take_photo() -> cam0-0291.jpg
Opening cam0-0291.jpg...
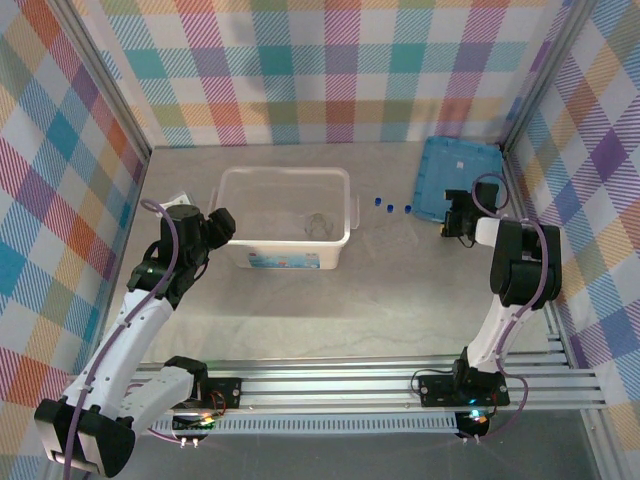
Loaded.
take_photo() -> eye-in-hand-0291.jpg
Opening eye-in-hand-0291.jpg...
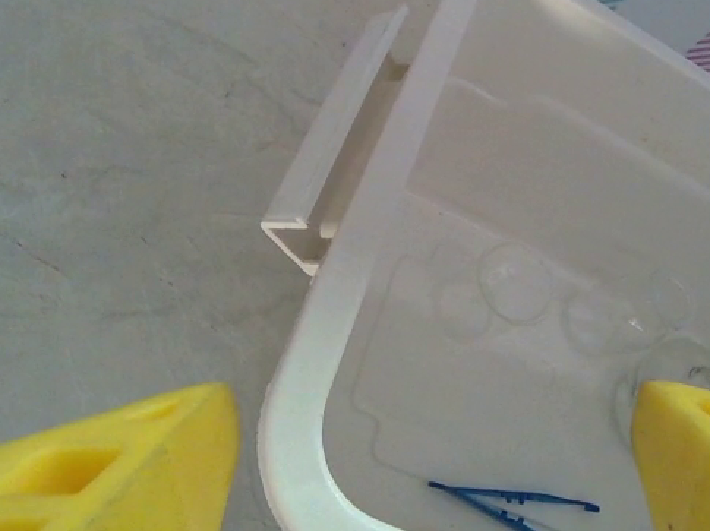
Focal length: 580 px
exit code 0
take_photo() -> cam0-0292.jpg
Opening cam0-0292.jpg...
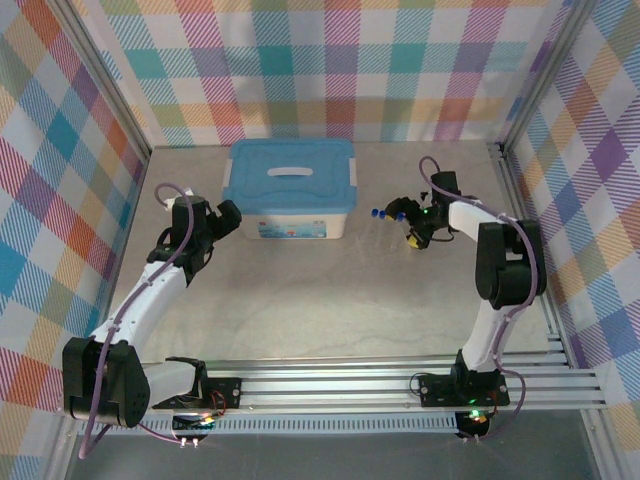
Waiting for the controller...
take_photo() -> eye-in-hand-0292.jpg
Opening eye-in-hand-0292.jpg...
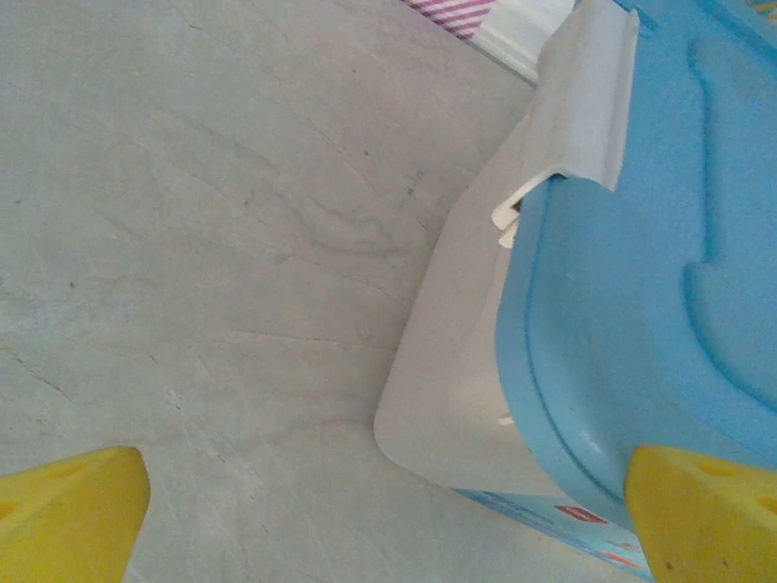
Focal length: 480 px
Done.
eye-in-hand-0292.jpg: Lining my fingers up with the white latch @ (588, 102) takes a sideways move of 2.4 inches to the right.
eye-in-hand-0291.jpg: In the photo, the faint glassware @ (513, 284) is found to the right of the gripper.
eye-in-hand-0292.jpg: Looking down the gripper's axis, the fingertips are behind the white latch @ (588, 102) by 3.3 inches.
